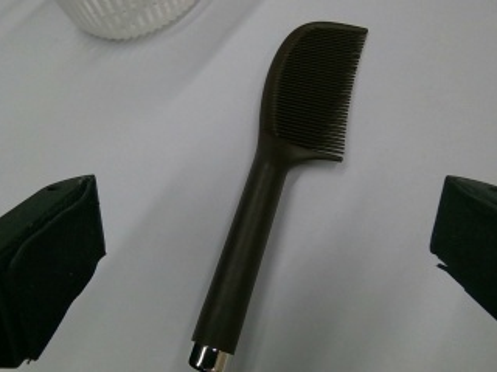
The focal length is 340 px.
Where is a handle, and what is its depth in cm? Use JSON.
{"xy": [218, 330], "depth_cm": 13.1}
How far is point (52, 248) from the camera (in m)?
0.070
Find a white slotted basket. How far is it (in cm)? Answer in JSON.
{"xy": [118, 19], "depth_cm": 22.9}
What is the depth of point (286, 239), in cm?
16.3
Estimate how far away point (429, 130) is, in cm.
17.9
